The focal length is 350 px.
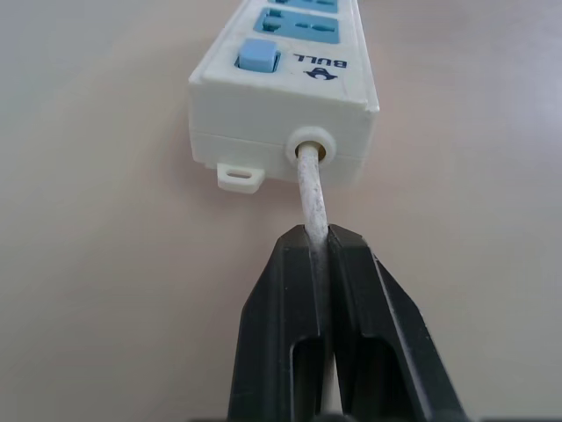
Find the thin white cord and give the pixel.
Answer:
(311, 189)

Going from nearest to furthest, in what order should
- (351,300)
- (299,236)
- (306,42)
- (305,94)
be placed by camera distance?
1. (351,300)
2. (299,236)
3. (305,94)
4. (306,42)

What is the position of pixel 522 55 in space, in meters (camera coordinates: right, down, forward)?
(0.169, -0.110, 0.239)

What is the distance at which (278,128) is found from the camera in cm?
11.5

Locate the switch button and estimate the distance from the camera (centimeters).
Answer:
[258, 56], 11.2 centimeters

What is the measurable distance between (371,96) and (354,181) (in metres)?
0.030

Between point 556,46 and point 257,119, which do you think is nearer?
point 257,119

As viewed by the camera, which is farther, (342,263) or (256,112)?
(256,112)

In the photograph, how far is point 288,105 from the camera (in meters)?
0.110

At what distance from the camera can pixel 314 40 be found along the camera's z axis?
0.438 feet

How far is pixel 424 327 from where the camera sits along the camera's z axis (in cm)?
6.3

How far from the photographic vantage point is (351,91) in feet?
0.364

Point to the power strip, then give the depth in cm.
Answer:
(290,98), 10.8 cm

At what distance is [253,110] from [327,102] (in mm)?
24

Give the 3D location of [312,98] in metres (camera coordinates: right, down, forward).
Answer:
(0.010, -0.035, 0.108)

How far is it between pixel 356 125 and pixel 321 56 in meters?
0.033

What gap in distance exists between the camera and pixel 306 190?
0.103m

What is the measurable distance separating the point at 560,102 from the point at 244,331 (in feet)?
0.801

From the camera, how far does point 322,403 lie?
69 mm

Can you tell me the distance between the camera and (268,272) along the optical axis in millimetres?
73
